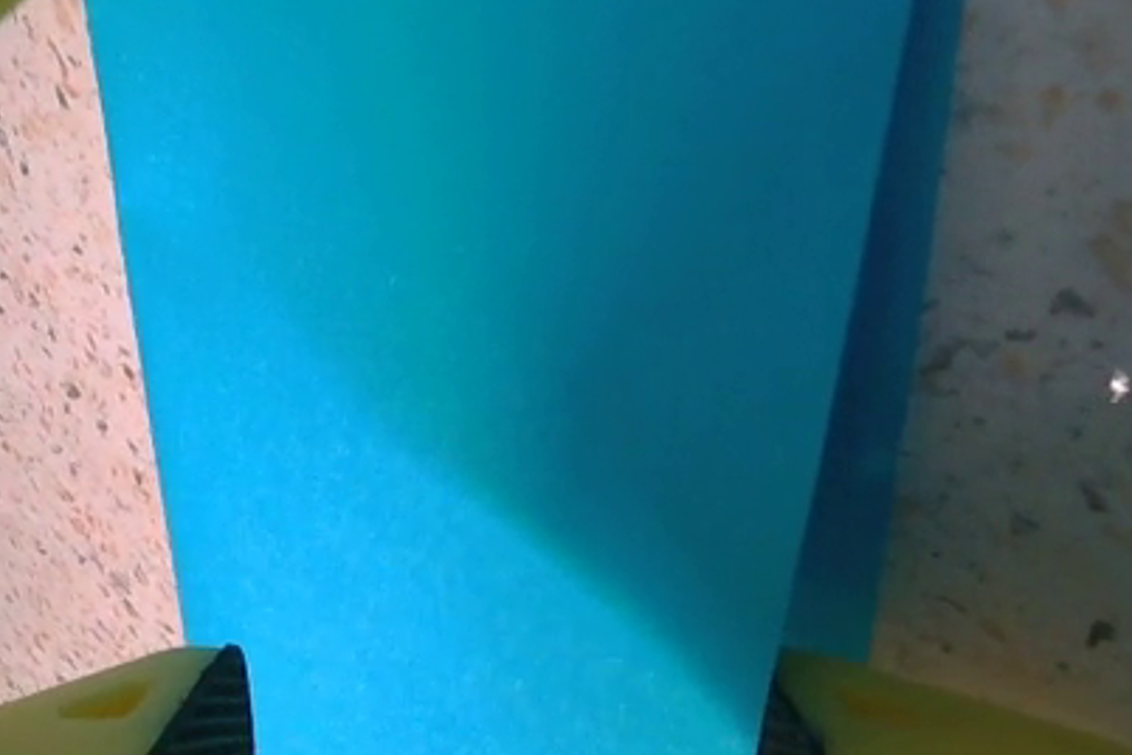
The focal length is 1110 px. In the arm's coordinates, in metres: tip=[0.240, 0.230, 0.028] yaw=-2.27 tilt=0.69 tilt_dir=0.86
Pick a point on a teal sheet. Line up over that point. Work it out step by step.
Teal sheet: pixel (499, 23)
Going straight down, the gripper lands at: (624, 568)
Offset right in the picture ≈ -0.015 m
Offset up in the picture ≈ 0.052 m
Picture right, in the arm's axes = (cos(yaw), sin(yaw)) = (cos(-2.27), sin(-2.27)) = (-0.644, -0.765)
Picture up, in the arm's axes = (-sin(yaw), cos(yaw)) = (0.765, -0.644)
Move = offset right × picture right + offset up × picture up = -0.015 × (-0.644, -0.765) + 0.052 × (0.765, -0.644) = (0.049, -0.022) m
New position = tip + move = (0.240, 0.230) + (0.049, -0.022) = (0.289, 0.208) m
Length of the move = √(0.049² + (-0.022)²) = 0.054 m
Lined up to begin with (within 0.02 m)? 0.054 ≥ 0.02, so no
